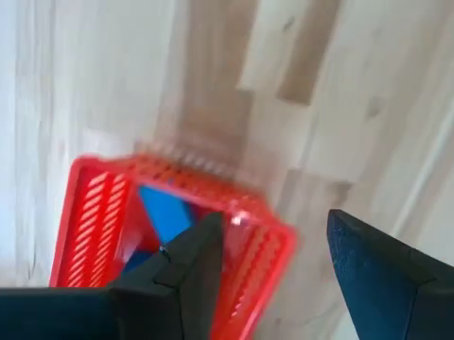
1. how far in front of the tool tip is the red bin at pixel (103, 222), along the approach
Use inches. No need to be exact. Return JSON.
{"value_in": 3}
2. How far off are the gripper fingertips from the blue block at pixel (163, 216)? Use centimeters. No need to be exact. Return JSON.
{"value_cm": 10}
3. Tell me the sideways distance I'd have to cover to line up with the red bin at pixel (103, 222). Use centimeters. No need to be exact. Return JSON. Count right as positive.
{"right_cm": -10}
